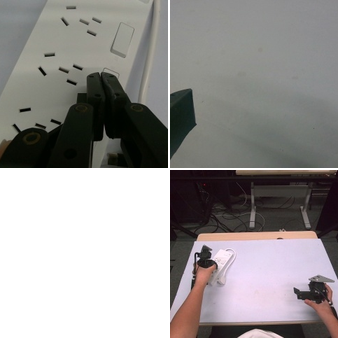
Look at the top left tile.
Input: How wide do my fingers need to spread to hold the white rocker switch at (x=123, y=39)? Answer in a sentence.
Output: The white rocker switch at (x=123, y=39) measures 0.5 in across.
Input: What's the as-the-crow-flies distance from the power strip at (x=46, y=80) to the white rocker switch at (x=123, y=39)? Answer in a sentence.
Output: The straight-line distance between the power strip at (x=46, y=80) and the white rocker switch at (x=123, y=39) is 2.8 in.
